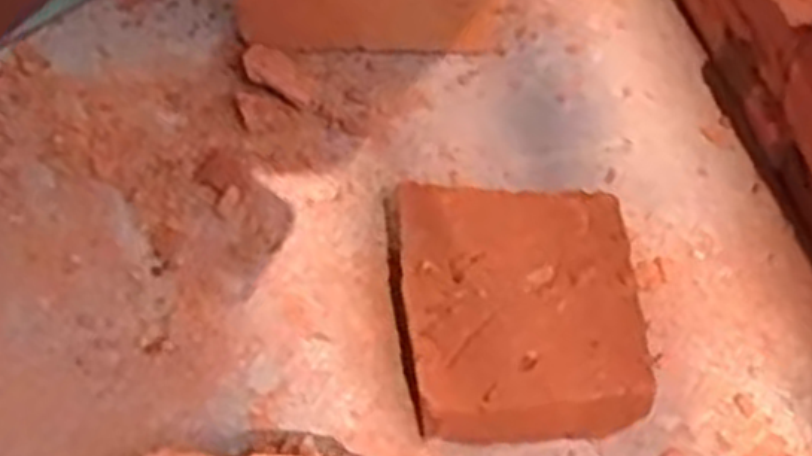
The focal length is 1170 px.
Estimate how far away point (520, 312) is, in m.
0.515
